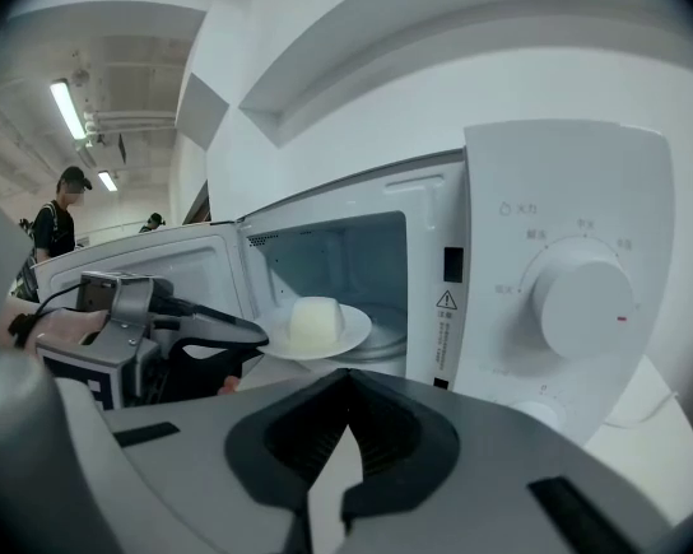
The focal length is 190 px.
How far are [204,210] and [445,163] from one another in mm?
2157

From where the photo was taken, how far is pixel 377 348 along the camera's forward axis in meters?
0.243

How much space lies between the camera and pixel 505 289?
6.5 cm

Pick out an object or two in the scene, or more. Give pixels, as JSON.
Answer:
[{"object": "round dial", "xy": [582, 301]}, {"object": "person", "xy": [57, 222]}]

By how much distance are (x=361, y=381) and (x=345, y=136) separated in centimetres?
55.5

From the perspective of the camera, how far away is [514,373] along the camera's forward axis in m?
0.066

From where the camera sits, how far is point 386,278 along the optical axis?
16.85 inches

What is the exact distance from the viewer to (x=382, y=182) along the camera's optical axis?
12.3cm

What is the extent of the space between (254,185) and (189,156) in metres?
1.391

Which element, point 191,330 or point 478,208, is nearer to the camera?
point 478,208

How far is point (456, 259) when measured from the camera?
0.342ft

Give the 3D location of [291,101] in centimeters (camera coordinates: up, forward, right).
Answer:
(62.5, 52.8, -20.4)

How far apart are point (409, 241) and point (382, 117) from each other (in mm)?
428

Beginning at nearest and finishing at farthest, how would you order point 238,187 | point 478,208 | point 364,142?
point 478,208 < point 364,142 < point 238,187

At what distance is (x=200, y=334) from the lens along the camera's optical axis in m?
0.134

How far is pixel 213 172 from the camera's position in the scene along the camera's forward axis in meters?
0.683

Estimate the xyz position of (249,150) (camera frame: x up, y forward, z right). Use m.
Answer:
(0.438, 0.561, -0.345)

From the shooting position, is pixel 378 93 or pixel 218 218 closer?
pixel 378 93
